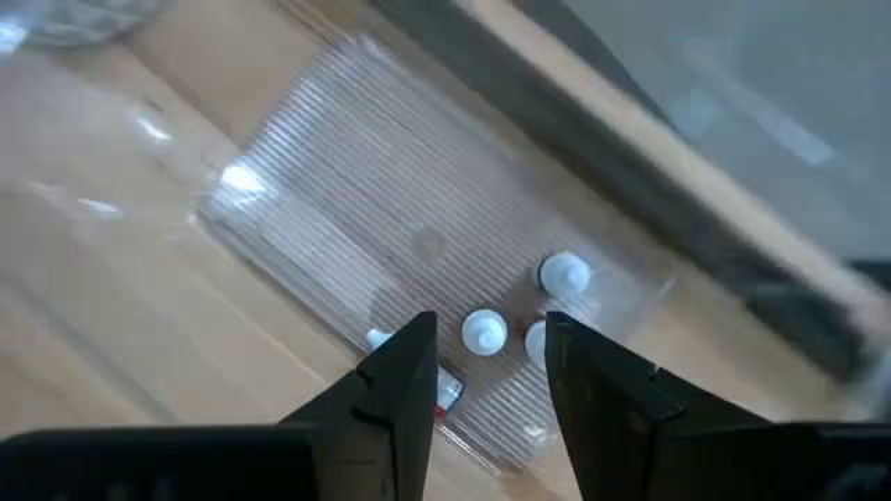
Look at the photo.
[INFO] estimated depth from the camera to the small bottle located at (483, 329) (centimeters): 21
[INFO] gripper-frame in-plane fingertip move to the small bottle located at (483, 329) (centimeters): 1 to the right and 5 down
